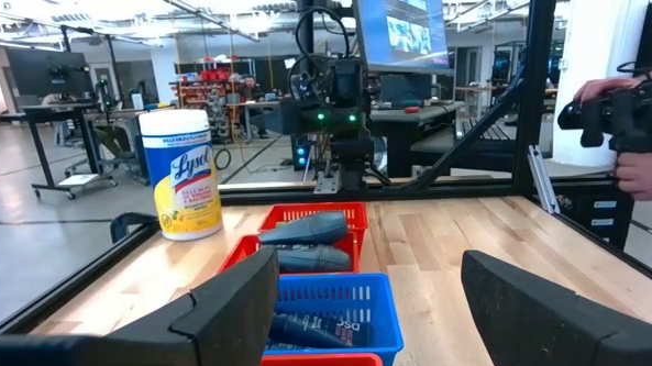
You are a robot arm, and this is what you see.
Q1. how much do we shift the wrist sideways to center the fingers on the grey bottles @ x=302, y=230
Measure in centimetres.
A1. 5.8 cm to the left

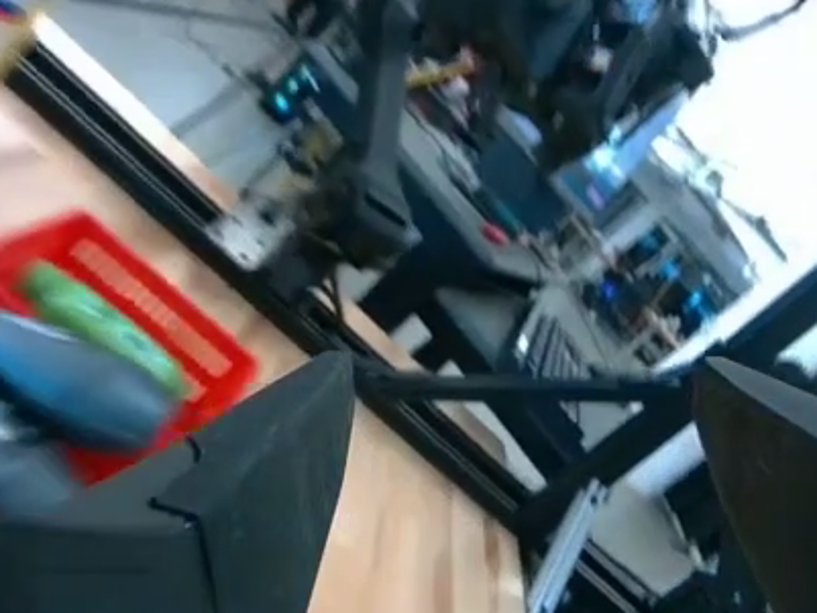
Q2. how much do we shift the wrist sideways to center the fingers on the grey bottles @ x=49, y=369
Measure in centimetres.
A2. 21.1 cm to the left

